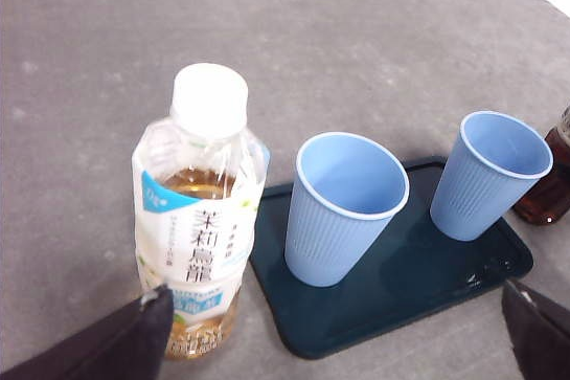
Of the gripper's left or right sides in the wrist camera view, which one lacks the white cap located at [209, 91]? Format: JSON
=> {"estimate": "right"}
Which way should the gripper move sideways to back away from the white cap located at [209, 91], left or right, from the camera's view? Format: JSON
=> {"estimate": "right"}
